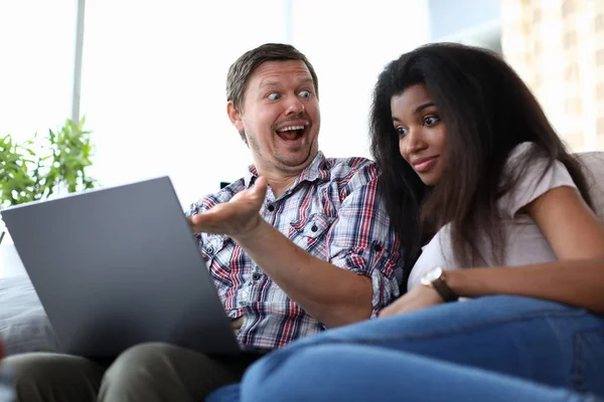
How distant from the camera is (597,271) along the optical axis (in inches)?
37.2

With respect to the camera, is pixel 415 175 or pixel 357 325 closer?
pixel 357 325

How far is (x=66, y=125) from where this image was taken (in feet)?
9.46

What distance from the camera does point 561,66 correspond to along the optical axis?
3713mm

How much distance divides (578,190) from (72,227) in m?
0.81

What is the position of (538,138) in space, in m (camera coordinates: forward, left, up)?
(1.27, -0.42, 0.11)

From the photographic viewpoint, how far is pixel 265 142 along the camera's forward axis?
5.77 ft

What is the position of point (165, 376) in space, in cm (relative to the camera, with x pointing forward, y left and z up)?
(102, 19, -25)

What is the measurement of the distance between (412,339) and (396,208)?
69 cm

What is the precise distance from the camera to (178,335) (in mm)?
1134

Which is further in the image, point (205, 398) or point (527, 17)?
point (527, 17)

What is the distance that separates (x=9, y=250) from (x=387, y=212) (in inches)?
56.4

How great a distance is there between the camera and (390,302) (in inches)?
54.2

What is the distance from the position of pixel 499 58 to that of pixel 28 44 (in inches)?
106

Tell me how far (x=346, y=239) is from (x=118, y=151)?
8.20ft

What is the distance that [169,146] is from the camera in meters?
3.87

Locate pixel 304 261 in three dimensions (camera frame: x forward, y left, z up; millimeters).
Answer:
(1282, -4, -109)

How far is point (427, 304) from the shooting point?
3.37 feet

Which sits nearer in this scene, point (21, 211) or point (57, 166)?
point (21, 211)

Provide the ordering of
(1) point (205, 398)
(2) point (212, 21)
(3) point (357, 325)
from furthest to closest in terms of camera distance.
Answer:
1. (2) point (212, 21)
2. (1) point (205, 398)
3. (3) point (357, 325)

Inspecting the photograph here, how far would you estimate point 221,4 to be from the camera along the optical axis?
4258 millimetres

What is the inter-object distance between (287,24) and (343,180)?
3.28 metres

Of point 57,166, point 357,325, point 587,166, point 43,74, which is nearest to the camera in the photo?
point 357,325
